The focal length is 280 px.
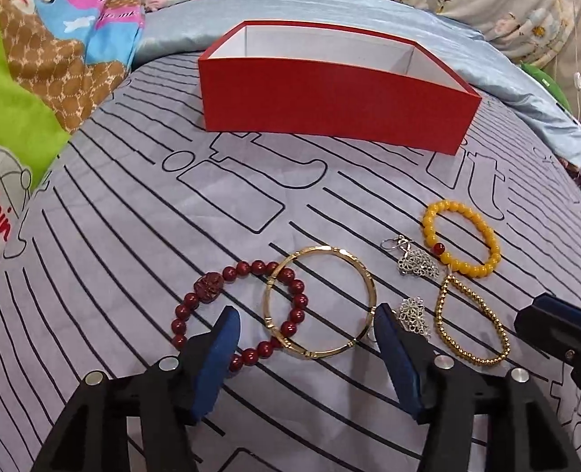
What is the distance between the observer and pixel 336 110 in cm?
19.3

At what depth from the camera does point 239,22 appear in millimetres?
359

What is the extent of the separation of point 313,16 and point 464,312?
1.878 feet

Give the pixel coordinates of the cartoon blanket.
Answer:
(1, 161)

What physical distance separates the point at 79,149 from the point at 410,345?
0.966 feet

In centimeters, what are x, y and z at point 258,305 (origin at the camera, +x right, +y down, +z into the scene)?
(-1.6, 3.4, 13.3)

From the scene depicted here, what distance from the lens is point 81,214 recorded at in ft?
0.508

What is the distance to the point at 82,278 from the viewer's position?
129 mm

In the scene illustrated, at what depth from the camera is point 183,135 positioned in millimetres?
210

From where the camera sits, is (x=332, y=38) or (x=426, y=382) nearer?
(x=426, y=382)

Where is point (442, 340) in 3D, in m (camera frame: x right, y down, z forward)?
(0.081, 0.056, 0.123)

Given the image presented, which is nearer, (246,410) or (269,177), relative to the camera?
(246,410)

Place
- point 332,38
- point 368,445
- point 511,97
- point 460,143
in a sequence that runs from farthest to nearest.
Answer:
point 511,97
point 332,38
point 460,143
point 368,445

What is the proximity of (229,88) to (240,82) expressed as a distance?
0.011 m

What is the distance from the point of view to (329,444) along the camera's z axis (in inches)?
3.68

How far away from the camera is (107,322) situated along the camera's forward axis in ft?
0.388

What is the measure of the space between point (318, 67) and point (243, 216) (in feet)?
0.375

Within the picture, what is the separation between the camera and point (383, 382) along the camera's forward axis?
111 millimetres
